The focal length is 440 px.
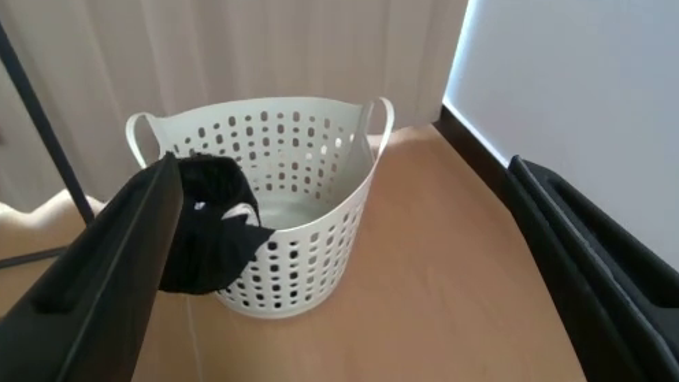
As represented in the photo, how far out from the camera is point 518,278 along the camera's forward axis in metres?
1.019

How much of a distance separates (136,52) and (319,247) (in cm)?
57.0

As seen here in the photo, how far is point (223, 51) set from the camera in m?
0.973

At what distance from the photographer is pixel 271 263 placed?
2.354ft

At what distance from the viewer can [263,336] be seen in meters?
0.871

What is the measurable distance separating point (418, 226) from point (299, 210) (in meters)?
0.297

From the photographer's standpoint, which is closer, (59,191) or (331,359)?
(331,359)

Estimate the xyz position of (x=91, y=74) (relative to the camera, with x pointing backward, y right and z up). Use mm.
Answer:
(-900, -526, 247)

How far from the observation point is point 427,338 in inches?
35.15

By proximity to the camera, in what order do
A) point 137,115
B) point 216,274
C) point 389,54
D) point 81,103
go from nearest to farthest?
1. point 216,274
2. point 137,115
3. point 81,103
4. point 389,54

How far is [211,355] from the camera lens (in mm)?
836

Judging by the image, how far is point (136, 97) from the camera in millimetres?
969

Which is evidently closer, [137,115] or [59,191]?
[137,115]

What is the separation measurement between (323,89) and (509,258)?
0.611 m

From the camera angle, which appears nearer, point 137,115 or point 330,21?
point 137,115

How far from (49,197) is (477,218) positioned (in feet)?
3.533

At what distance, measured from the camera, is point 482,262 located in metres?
1.047

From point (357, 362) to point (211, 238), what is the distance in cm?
42.0

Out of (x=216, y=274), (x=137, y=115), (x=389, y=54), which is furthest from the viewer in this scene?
(x=389, y=54)

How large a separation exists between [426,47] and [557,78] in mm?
357

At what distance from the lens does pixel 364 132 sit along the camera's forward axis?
85.9 centimetres

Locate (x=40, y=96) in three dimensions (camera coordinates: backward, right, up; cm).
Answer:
(-87.1, -61.9, 19.6)

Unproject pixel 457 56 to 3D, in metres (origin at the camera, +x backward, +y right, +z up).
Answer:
(-1.279, 0.330, 0.382)
